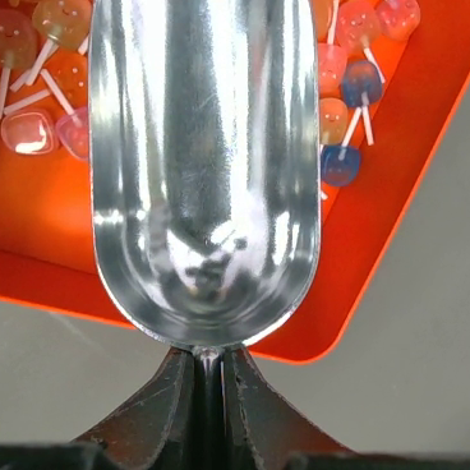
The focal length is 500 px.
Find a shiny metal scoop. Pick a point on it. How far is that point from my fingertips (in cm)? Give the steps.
Where the fingertips would meet: at (213, 350), depth ≈ 14.9 cm
Shiny metal scoop: at (204, 55), depth ≈ 12.6 cm
Forward = object depth − fingertip depth = 12.6 − 14.9 = -2.3 cm
Right of the fingertips ≈ -0.2 cm
Down from the fingertips ≈ -7.8 cm
Total distance = √(forward² + right² + down²) = √((-2.3)² + (-0.2)² + (-7.8)²) = 8.1 cm
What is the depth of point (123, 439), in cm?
7.7
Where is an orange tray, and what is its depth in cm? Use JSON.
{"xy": [5, 224], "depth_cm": 22.8}
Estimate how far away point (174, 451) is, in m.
0.071
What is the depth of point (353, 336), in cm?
32.4
